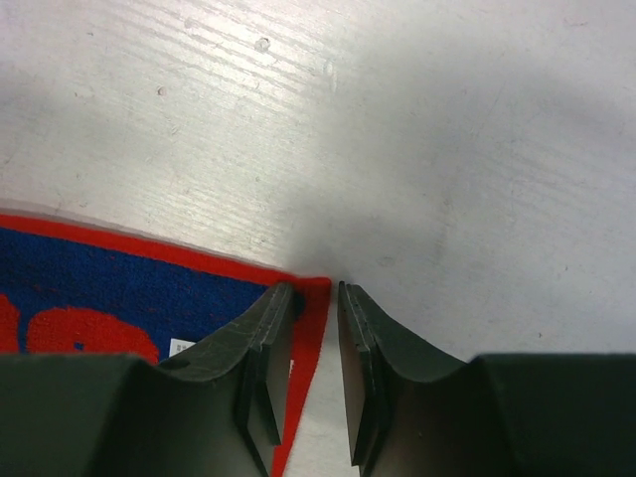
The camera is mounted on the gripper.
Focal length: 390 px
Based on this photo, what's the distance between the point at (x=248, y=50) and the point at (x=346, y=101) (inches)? around 1.4 in
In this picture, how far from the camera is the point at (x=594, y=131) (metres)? around 0.125 m
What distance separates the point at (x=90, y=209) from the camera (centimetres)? around 14.8 cm
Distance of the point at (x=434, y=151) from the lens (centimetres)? around 13.1 cm
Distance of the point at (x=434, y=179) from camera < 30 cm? yes
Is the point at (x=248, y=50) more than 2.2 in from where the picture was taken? yes
